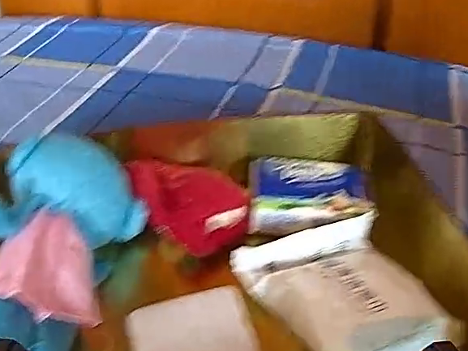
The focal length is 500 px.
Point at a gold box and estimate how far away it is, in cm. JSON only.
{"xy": [422, 195], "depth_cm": 28.0}
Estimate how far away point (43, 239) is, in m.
0.247
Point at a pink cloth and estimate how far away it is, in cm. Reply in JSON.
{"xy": [57, 228], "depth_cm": 25.5}
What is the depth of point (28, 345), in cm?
22.9
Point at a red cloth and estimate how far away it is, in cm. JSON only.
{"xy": [195, 203], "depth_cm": 29.4}
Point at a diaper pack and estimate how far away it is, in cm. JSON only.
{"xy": [349, 301], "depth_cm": 24.5}
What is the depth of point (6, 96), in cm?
47.6
